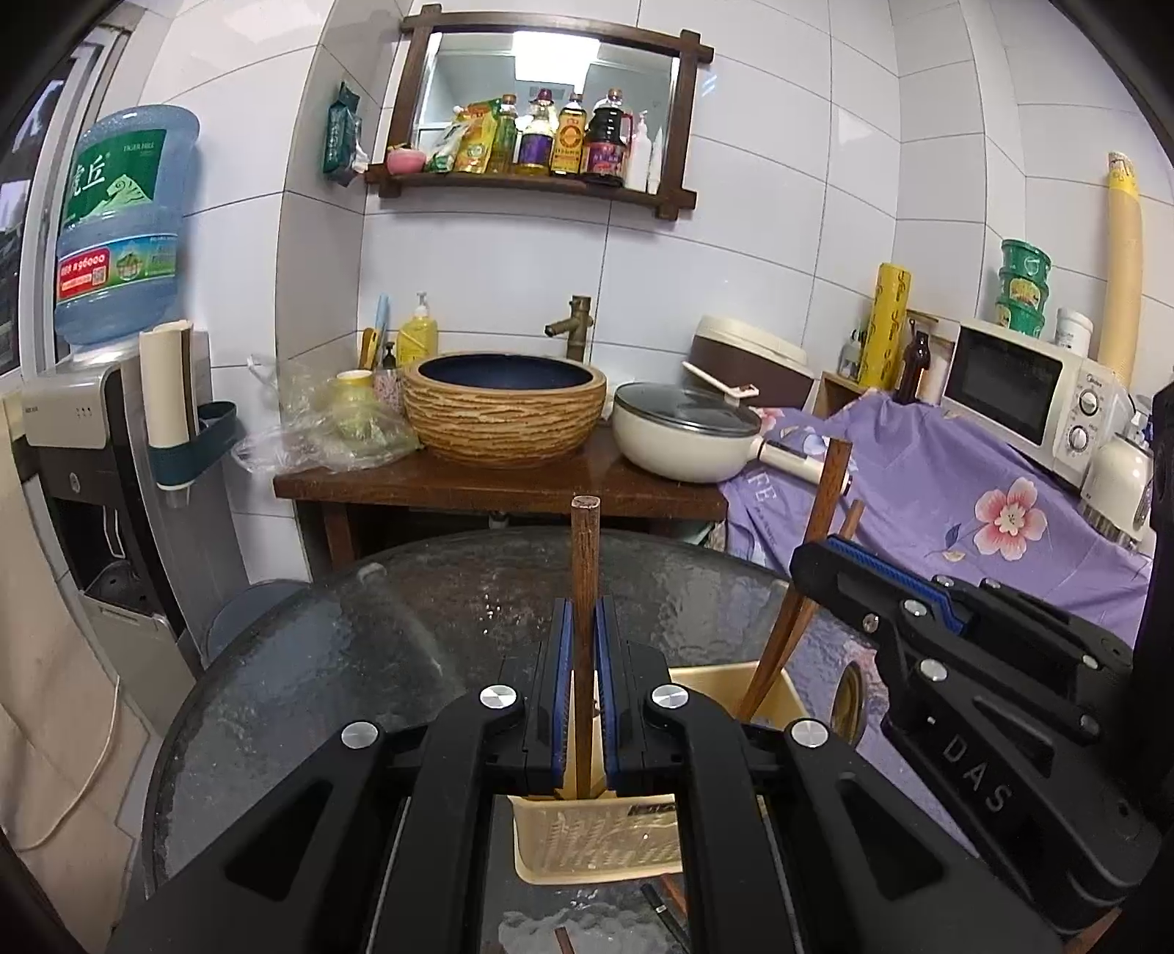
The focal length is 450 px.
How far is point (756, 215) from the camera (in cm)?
95.5
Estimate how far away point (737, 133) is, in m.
0.84
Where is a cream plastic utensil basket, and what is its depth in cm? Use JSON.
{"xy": [599, 845], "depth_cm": 16.9}
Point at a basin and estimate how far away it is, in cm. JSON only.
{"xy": [505, 412], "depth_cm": 67.8}
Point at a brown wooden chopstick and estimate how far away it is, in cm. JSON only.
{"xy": [585, 558], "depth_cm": 10.9}
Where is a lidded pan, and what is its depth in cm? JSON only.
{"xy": [687, 434], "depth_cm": 71.9}
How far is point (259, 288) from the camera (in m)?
0.54
